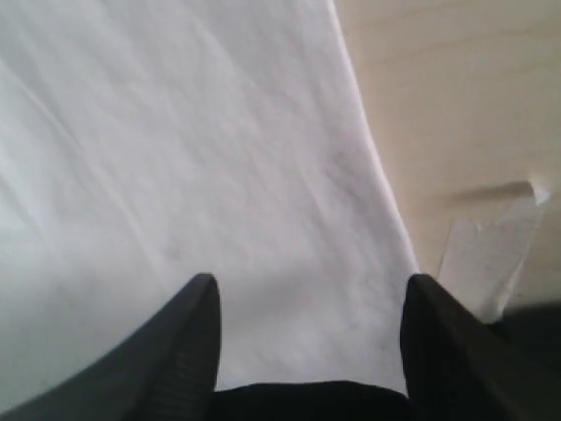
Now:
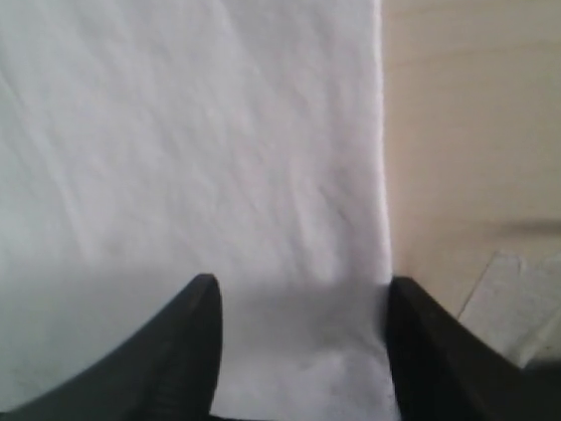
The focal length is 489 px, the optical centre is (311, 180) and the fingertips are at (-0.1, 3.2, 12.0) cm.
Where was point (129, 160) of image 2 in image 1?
[174, 176]
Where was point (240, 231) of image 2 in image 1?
[266, 221]
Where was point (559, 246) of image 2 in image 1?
[504, 207]
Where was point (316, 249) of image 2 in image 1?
[335, 225]
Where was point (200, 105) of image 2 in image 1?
[214, 121]
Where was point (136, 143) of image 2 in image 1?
[176, 162]
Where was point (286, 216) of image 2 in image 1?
[305, 201]
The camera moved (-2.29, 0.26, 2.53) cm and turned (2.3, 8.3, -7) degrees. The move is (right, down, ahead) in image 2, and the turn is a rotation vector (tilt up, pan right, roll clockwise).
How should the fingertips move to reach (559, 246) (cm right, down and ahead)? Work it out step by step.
Same point in image 1: (504, 207)
Lens distortion: small
Without the rotation = (504, 207) rotated by (-2.3, -8.3, 7) degrees = (421, 243)
Shift in x = 421 − 559 = -138 px
Pixels from centre = 421 − 311 = 110 px
Depth = (focal length × move right − pixels from centre × move ahead) ÷ shift = (489 × (-2.29) − 110 × 2.53) ÷ (-138) = (-1119.81 − 278.3) ÷ (-138) = -1398.11 ÷ (-138) = 10.1 cm
Right of the camera = (x − centre x) × depth ÷ focal length = (559 − 311) × 10.1 ÷ 489 = 5.1 cm
Down from the camera = (y − centre y) × depth ÷ focal length = (246 − 180) × 10.1 ÷ 489 = 1.4 cm
From the fingertips = (right, down, depth) − fingertips = (5.1, 1.4, 10.1) − (-0.1, 3.2, 12.0) = (5.2, -1.8, -1.9) cm
Between the fingers? no
